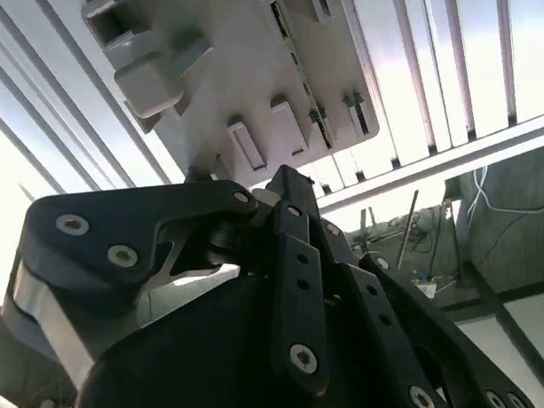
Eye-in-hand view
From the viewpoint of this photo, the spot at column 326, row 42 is 12 inches away.
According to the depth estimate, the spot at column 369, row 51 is 13 inches from the camera.
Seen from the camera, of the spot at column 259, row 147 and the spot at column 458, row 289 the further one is the spot at column 458, row 289.
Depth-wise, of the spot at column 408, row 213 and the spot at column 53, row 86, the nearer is the spot at column 53, row 86.
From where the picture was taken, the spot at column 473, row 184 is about 53 inches away.
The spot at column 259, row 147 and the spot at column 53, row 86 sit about 8 inches from each other.
